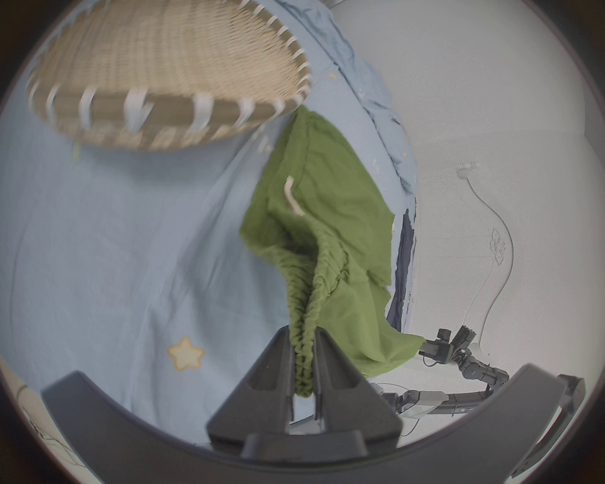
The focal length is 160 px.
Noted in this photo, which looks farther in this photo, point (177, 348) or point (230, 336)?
point (230, 336)

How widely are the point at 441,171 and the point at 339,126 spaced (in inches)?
50.85

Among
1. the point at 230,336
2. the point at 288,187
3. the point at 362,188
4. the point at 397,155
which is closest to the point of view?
the point at 230,336

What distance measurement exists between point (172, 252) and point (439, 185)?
1.531m

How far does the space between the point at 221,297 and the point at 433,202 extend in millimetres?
1385

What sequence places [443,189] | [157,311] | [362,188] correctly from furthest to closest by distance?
[443,189] → [362,188] → [157,311]

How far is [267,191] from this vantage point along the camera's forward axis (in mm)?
170

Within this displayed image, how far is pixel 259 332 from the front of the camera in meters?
0.170

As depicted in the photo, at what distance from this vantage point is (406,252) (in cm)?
70.7

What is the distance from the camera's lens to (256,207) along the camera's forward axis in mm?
163

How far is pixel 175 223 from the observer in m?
0.116

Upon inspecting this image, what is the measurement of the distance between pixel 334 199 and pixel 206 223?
0.161 m

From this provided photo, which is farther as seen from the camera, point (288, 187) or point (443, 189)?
point (443, 189)

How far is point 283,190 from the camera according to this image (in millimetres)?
179

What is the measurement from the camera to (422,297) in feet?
2.647

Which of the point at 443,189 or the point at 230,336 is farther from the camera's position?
the point at 443,189

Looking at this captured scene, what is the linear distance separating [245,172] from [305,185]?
7.2 cm

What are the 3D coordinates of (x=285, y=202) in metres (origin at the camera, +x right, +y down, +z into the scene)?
(-0.019, -0.044, 0.176)

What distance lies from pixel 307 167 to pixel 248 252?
0.127 m

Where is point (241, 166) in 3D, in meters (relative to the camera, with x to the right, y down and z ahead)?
(-0.065, -0.081, 0.158)

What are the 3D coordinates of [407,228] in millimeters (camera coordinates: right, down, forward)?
(511, -66, 711)

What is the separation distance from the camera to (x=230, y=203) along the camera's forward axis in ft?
0.497

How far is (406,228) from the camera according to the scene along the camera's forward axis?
0.695 meters
